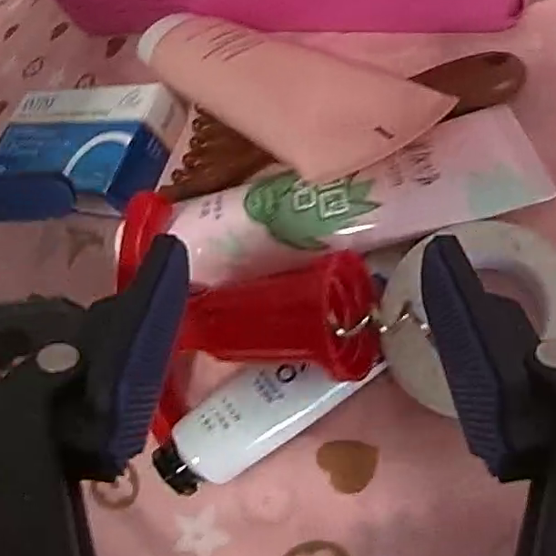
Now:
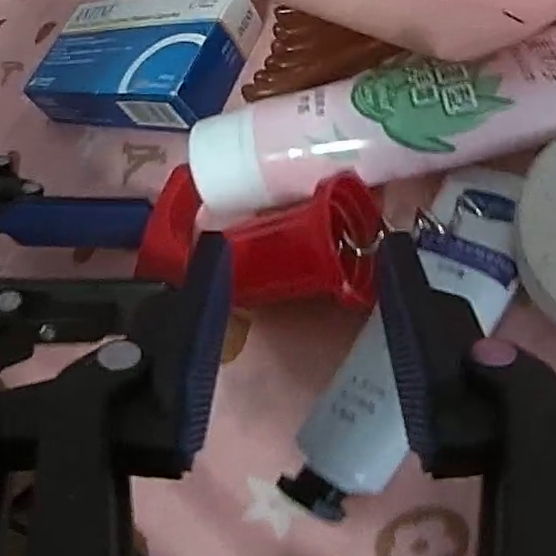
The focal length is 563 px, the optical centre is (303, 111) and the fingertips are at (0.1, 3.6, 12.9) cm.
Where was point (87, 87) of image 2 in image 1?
[35, 172]
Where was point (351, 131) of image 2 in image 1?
[242, 233]
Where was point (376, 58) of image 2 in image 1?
[270, 162]
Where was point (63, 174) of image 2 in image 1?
[18, 254]
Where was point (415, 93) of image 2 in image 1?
[296, 199]
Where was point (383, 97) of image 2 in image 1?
[270, 203]
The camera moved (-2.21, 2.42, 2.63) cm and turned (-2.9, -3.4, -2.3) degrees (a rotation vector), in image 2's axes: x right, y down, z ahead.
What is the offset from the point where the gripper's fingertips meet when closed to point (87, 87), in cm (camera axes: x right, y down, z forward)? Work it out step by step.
Same point in image 1: (35, 172)
Lens distortion: too large to triangulate
Estimated depth: about 21.9 cm
Right of the camera: about -8.8 cm
Down from the camera: about -1.0 cm
From the fingertips = (right, down, depth) - fingertips = (-8.8, -1.0, 21.9) - (0.1, 3.6, 12.9) = (-8.9, -4.6, 9.0) cm
Between the fingers? no
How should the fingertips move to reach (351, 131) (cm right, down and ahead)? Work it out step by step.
Same point in image 1: (242, 233)
Lens distortion: small
With the camera's turn undone = (242, 233) rotated by (2.9, 3.4, 2.3) degrees = (272, 201)
Disparity in x = 272 - 351 = -79 px
Pixels from centre = 272 - 303 = -31 px
Depth = (focal length * move right - pixels from centre * move ahead) / disparity = (563 * (-2.21) - (-31) * 2.63) / (-79) = (-1244.23 - (-81.53)) / (-79) = -1162.7 / (-79) = 14.7 cm
Right of the camera = (x - centre x) * depth / focal length = (351 - 303) * 14.7 / 563 = 1.3 cm
Down from the camera = (y - centre y) * depth / focal length = (131 - 111) * 14.7 / 563 = 0.5 cm
From the fingertips = (right, down, depth) - fingertips = (1.3, 0.5, 14.7) - (0.1, 3.6, 12.9) = (1.2, -3.1, 1.8) cm
Between the fingers? no
